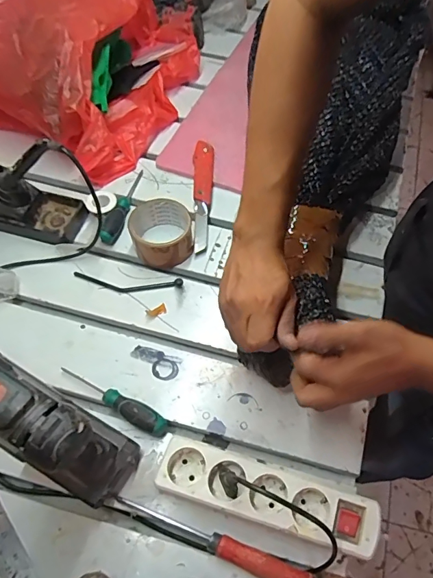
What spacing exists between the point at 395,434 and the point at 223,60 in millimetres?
777

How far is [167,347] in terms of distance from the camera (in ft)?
1.807

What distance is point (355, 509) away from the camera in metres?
0.404

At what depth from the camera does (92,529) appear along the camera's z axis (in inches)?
17.30

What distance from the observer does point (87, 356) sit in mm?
544

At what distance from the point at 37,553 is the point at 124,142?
1.889ft

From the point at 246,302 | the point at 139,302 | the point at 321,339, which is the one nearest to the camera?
the point at 321,339

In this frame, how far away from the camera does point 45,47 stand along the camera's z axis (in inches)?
25.39

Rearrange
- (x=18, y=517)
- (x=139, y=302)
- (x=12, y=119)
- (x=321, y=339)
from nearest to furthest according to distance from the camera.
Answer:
1. (x=321, y=339)
2. (x=18, y=517)
3. (x=139, y=302)
4. (x=12, y=119)

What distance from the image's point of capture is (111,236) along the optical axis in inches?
24.67

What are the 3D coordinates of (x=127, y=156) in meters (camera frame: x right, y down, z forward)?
(-0.141, -0.211, 0.718)

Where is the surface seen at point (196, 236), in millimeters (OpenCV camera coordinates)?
(-27, -76, 640)

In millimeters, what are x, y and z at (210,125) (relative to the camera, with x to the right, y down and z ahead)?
(-7, -280, 756)

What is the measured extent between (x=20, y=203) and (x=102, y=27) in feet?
0.924

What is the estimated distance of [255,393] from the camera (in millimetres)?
508

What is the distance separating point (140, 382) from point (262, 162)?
29.4cm

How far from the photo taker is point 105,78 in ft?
2.237

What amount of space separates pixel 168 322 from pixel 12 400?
279mm

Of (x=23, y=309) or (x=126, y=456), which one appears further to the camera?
(x=23, y=309)

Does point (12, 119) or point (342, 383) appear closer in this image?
point (342, 383)

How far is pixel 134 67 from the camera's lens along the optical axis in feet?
2.616

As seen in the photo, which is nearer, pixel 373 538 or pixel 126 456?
pixel 373 538

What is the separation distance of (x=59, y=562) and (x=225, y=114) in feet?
2.280
